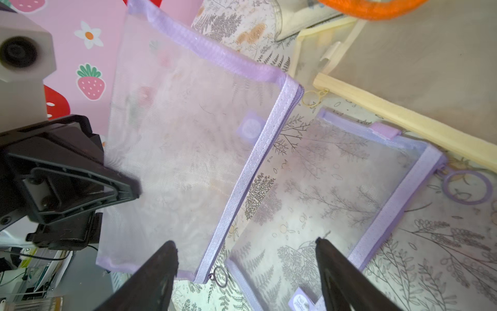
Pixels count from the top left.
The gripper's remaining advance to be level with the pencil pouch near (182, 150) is 4.8cm.
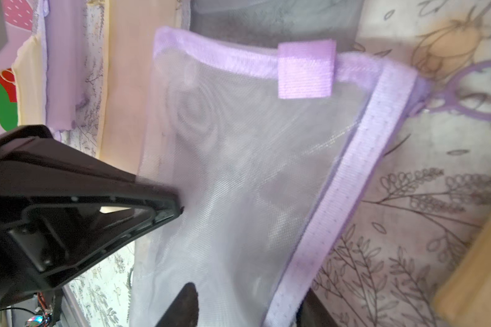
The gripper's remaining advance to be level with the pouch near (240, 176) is 4.1cm.
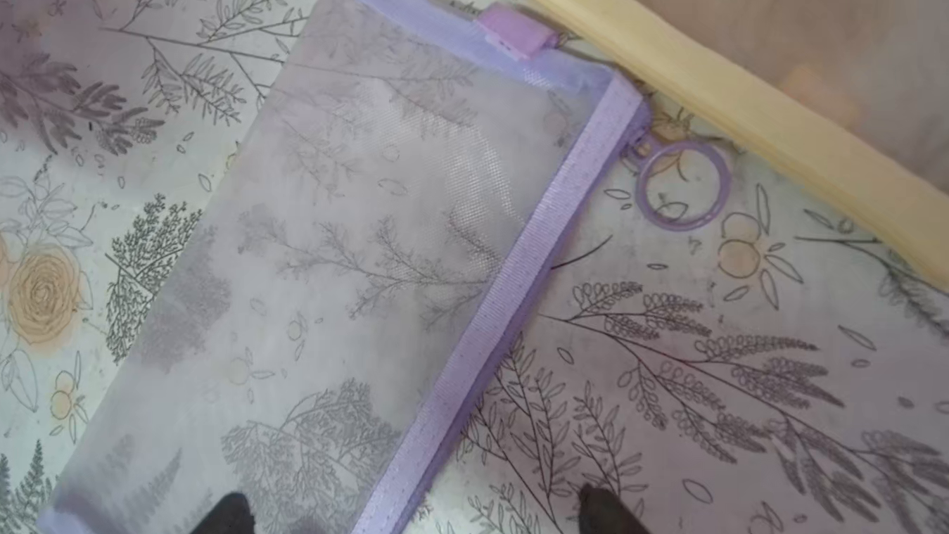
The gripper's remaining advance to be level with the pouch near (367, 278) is 8.2cm.
